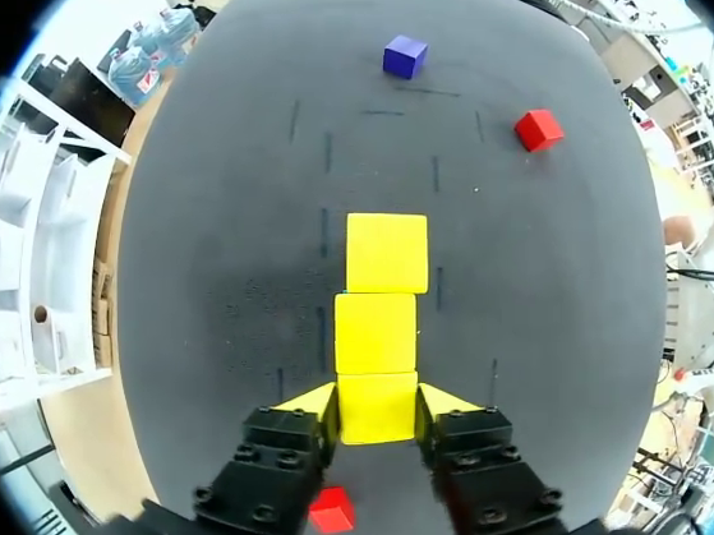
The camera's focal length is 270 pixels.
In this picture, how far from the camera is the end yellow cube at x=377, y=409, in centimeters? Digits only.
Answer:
9.3
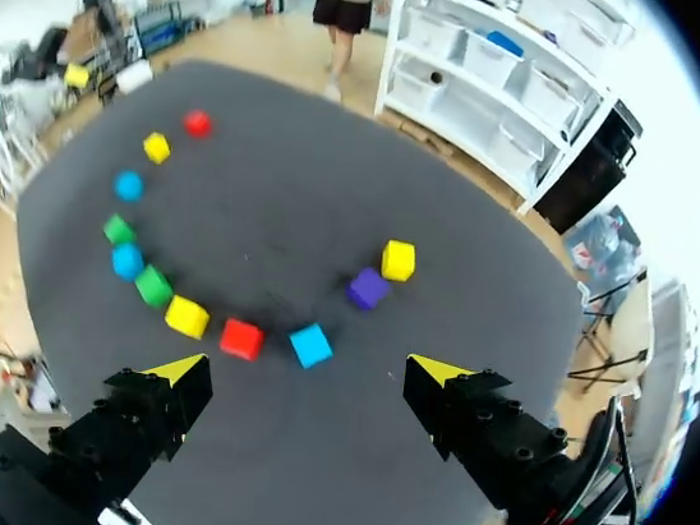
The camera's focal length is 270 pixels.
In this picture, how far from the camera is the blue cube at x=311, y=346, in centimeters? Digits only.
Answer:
24.1
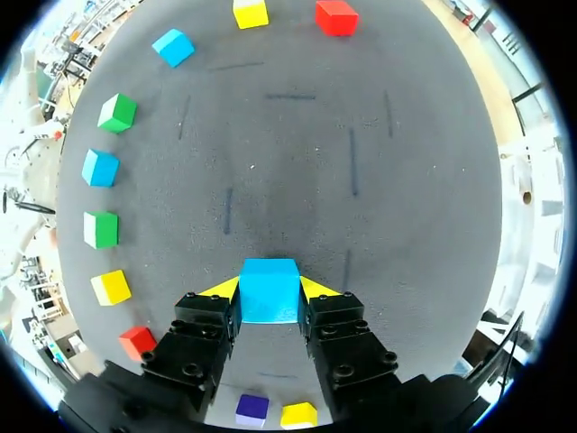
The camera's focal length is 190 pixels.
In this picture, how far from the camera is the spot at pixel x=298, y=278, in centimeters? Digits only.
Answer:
9.0
